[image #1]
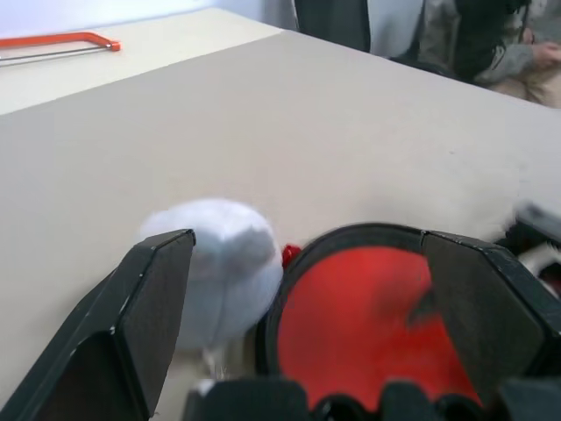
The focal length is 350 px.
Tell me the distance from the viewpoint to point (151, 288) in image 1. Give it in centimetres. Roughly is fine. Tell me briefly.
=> 7 cm, roughly.
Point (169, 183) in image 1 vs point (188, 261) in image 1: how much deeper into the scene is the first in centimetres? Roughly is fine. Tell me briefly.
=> About 19 cm further away.
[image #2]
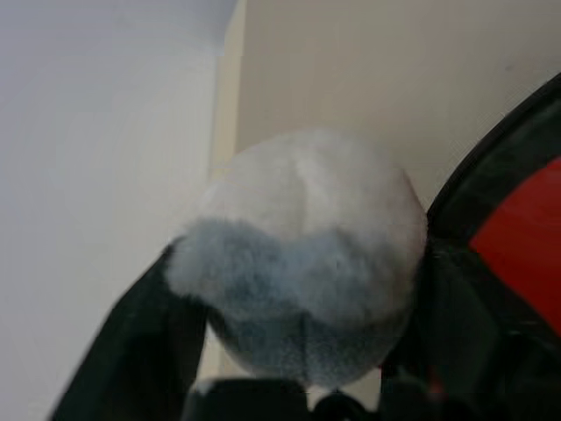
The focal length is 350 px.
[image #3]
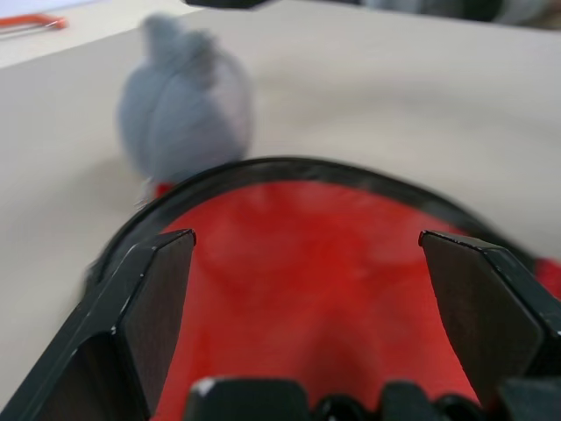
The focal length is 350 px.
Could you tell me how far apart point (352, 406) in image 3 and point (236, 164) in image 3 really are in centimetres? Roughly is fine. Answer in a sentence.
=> I'd say 17 cm.
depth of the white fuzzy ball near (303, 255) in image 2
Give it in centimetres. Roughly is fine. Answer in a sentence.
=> I'd estimate 7 cm.
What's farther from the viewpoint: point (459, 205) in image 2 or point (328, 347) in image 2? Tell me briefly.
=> Point (459, 205) in image 2, by depth.
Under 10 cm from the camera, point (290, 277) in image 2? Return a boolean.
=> true
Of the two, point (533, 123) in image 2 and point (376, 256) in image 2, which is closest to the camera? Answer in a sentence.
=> Point (376, 256) in image 2 is closer.
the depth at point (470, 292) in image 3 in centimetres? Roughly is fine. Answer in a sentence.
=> That's 8 cm.
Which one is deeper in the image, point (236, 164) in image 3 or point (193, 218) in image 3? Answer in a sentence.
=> The more distant is point (236, 164) in image 3.
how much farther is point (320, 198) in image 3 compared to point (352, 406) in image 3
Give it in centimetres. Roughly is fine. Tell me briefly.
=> by 14 cm
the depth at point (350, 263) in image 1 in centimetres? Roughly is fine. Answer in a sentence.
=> It's about 22 cm away.
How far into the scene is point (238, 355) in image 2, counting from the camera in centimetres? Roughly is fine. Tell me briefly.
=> Around 8 cm.
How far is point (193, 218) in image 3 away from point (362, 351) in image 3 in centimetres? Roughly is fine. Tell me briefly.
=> Estimated: 11 cm.
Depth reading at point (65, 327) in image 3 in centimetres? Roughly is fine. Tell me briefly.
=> Roughly 6 cm.
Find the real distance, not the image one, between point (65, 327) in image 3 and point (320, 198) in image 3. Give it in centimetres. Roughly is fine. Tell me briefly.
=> 16 cm
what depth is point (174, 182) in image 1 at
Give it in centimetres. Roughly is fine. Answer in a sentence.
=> It's 29 cm away.
